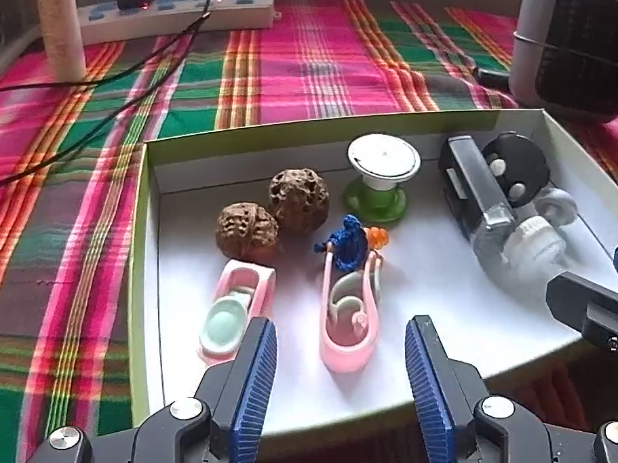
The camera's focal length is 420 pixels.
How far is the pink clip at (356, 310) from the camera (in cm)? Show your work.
Real size ≈ 2.1 cm
Endpoints: (321, 309), (377, 311)
Size in the image = √((377 - 321)² + (311 - 309)²) = 56 px
Depth = focal length · real size / size in the image = 420 · 2.1 / 56 = 15.8 cm
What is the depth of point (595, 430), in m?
0.14
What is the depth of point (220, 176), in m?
0.21
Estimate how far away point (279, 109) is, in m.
0.27
